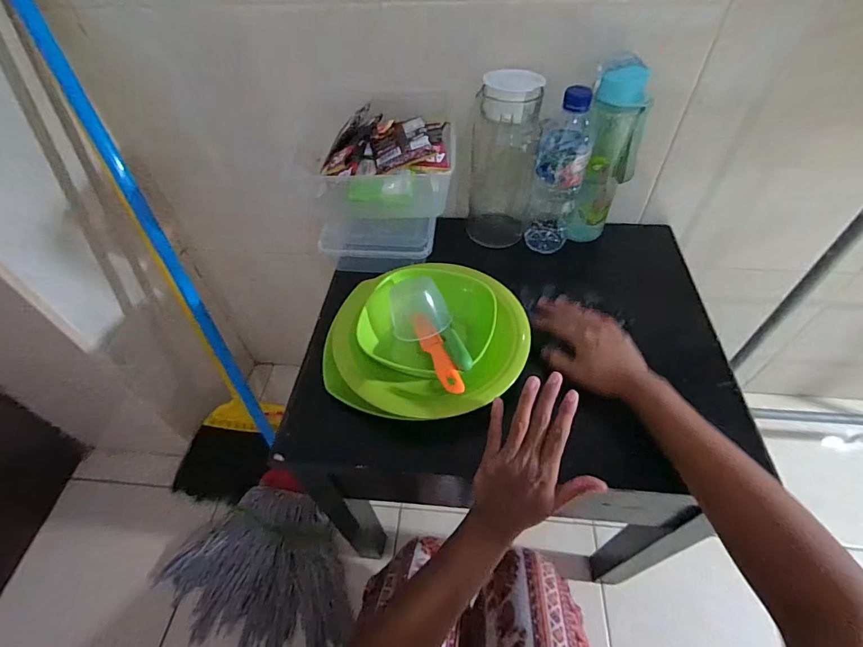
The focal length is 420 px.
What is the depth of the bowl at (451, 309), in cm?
50.2
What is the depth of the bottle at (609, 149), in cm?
56.0
